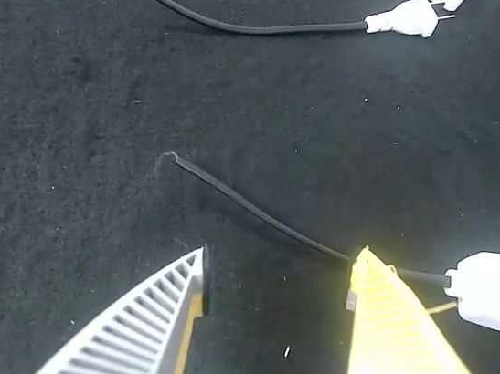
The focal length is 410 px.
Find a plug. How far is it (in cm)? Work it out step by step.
Location: (414, 17)
Edge pixels: (402, 2), (415, 34)
Size in pixels = sqrt((415 - 402)^2 + (34 - 2)^2) = 35 px
True size: about 2.0 cm
Distance = focal length * true size / size in pixels = 410 * 2.0 / 35 = 23.4 cm
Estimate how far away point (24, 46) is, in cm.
22.1
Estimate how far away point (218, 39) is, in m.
0.235
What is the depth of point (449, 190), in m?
0.206
